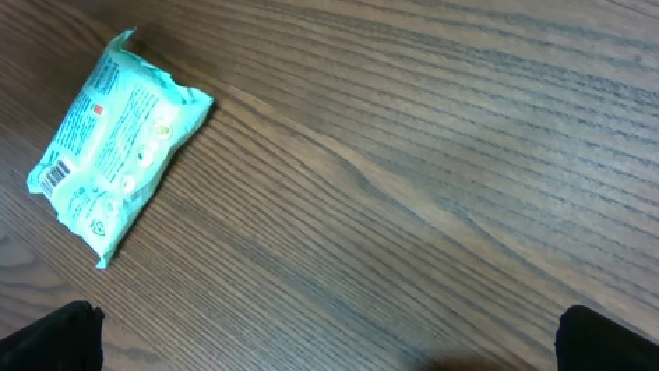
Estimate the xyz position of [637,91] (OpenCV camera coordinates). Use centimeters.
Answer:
(14.4, -4.4, 20.4)

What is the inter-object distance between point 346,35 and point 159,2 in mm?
130

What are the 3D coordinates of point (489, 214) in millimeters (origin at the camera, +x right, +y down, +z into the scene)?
(79, 14, 223)

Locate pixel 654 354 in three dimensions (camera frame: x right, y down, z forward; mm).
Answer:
(52, 27, 71)

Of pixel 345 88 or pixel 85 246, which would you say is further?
pixel 85 246

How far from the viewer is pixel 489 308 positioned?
22.2 centimetres

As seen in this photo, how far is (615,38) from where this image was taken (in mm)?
207

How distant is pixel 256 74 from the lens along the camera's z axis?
0.264 m

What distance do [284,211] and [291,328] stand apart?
6.4 centimetres

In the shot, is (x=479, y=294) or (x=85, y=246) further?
(x=85, y=246)

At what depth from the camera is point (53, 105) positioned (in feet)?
1.022

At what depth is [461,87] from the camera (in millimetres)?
228

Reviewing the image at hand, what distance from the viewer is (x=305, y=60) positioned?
0.837ft

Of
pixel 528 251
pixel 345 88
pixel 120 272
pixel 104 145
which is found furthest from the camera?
pixel 120 272

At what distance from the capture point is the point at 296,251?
25.4 centimetres

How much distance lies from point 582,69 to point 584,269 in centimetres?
9.6

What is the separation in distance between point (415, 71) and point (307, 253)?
0.374 feet

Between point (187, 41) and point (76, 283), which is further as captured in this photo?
point (76, 283)

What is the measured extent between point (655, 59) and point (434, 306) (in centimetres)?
15.7

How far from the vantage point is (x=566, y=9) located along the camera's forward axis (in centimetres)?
21.4

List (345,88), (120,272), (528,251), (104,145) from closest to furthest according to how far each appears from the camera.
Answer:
(528,251), (345,88), (104,145), (120,272)

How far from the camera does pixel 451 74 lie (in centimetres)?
23.0

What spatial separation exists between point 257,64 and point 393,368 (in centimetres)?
18.3
